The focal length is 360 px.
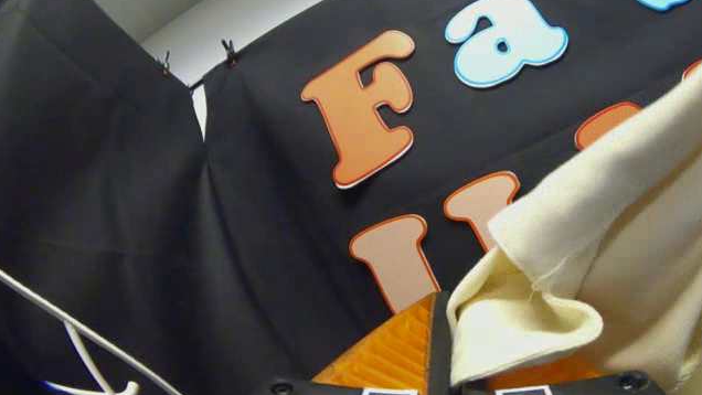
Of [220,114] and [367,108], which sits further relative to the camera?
[220,114]

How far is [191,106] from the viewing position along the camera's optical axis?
3.209ft

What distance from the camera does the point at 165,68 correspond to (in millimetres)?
928

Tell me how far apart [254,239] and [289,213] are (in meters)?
0.110

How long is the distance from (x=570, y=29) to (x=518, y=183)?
0.382 meters

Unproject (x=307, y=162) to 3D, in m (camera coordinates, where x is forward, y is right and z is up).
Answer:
(0.783, -0.098, 0.084)

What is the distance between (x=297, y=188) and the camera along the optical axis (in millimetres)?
795

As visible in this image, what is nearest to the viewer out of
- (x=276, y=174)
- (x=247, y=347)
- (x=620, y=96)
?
(x=620, y=96)

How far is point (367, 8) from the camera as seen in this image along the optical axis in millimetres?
785

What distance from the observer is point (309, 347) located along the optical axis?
2.270 feet

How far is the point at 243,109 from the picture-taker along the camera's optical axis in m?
0.927

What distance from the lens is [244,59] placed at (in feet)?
3.222

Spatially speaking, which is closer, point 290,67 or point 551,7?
point 551,7

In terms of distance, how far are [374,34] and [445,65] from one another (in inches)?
8.66

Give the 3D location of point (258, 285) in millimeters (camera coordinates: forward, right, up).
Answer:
(749, -212, -223)

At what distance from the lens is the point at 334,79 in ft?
2.549

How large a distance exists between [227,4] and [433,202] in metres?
1.647

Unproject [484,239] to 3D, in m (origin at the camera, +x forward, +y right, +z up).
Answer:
(0.563, 0.218, -0.087)

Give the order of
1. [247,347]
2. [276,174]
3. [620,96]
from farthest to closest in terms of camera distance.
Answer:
[276,174], [247,347], [620,96]

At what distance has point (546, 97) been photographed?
0.526m

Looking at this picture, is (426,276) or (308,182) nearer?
(426,276)

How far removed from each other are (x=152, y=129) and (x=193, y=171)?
0.165 meters

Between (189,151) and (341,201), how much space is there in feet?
1.540
